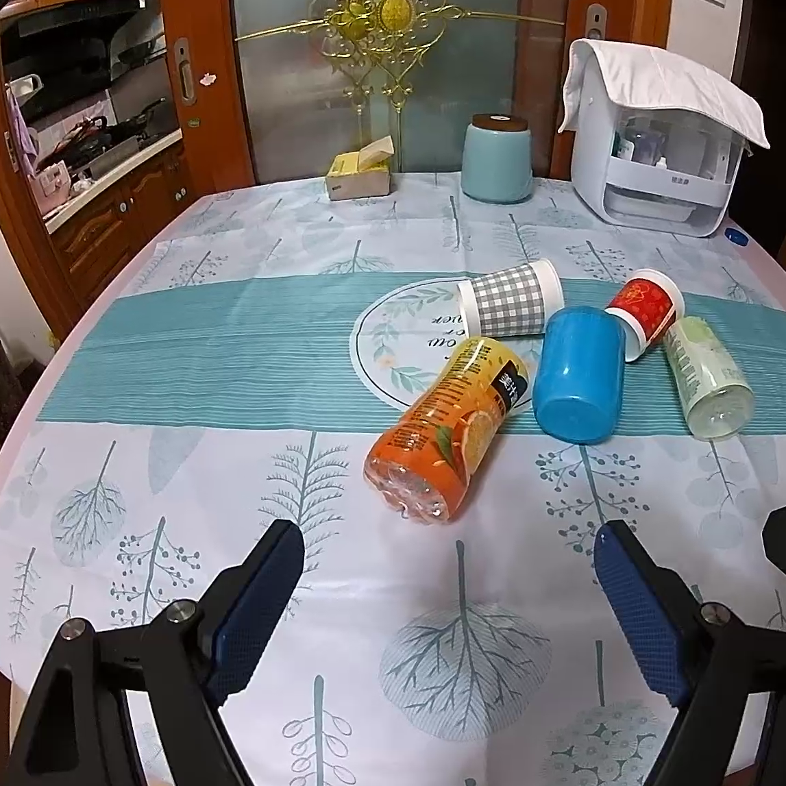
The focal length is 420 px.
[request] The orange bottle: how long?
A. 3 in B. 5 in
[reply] B.
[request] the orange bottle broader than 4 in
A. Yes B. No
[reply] B.
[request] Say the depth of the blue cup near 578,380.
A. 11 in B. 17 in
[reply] A.
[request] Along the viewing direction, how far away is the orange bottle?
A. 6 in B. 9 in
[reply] B.
